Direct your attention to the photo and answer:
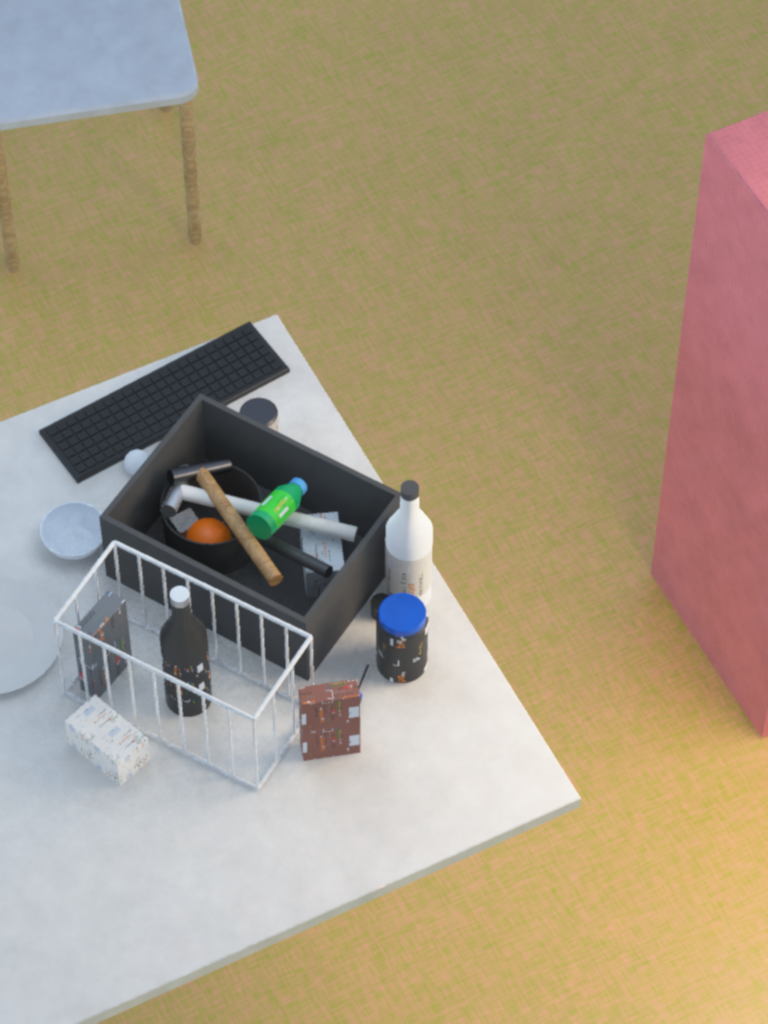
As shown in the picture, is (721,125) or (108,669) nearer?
(108,669)

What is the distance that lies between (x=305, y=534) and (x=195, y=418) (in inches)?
10.86

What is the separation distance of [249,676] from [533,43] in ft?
7.283

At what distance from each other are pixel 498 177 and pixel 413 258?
11.31 inches

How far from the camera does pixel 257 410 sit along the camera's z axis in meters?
5.342

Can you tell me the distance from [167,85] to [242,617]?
146.9cm

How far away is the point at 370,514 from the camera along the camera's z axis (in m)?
5.267

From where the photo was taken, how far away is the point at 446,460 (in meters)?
6.227

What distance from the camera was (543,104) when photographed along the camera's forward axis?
266.98 inches

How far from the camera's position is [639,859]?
5705mm

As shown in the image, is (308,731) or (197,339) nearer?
(308,731)

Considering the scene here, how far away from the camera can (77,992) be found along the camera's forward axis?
484.1 centimetres

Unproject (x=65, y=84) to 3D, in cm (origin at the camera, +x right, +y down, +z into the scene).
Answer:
(-62.5, -83.8, 618.6)

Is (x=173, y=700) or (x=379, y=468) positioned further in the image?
(x=379, y=468)

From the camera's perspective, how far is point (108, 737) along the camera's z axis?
5027mm

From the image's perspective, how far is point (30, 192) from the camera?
21.759ft

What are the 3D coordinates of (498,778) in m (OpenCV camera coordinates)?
(0.184, 0.428, 5.064)

